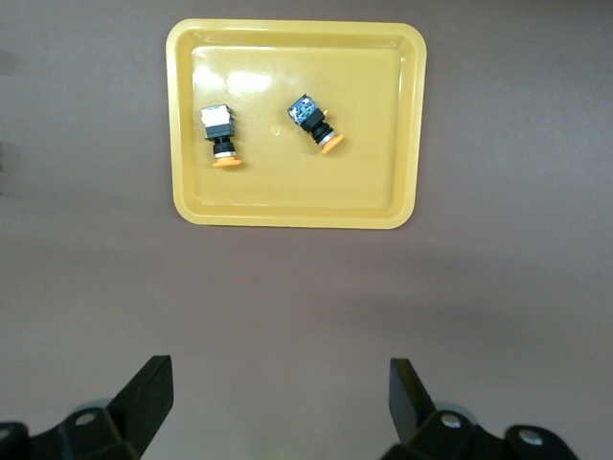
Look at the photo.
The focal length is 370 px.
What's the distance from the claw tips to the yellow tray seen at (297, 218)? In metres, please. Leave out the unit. 0.374
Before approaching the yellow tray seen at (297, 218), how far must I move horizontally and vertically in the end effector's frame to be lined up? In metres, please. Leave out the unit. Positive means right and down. (-0.002, -0.035)
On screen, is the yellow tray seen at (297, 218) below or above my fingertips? above
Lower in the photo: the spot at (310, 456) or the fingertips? the spot at (310, 456)
